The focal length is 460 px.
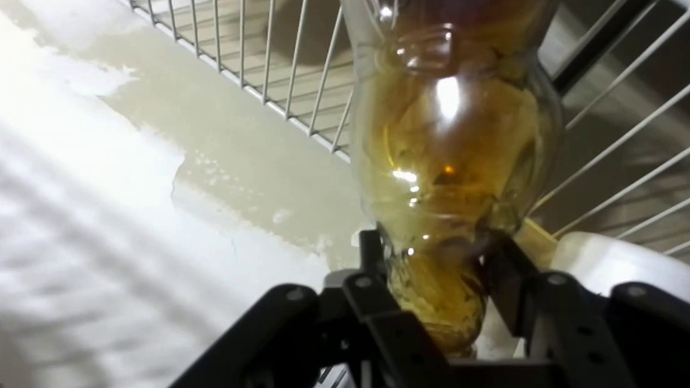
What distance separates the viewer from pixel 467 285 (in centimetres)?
14.1

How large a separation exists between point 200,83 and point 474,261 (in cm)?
36.4

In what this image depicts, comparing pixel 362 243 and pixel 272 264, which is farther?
pixel 272 264

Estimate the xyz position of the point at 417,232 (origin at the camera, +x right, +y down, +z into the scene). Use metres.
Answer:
(0.022, 0.012, 0.141)

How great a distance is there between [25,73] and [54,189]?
119mm

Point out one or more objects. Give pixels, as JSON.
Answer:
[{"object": "clear bottle", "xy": [455, 132]}]

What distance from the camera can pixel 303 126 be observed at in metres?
0.418

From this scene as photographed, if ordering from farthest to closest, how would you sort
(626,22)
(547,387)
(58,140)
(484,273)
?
(58,140) → (626,22) → (484,273) → (547,387)

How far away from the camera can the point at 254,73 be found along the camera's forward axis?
17.05 inches

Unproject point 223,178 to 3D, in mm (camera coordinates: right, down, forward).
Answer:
(-105, -13, 397)

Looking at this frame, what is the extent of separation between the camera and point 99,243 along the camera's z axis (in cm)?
35.2

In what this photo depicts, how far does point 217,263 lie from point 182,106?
6.09 inches

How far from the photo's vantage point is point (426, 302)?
5.53 inches

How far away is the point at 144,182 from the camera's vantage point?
1.253 ft

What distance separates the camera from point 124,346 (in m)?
0.324

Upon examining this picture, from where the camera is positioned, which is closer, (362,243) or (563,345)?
(563,345)

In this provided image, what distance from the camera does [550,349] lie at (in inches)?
3.89

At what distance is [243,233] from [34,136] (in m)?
0.188
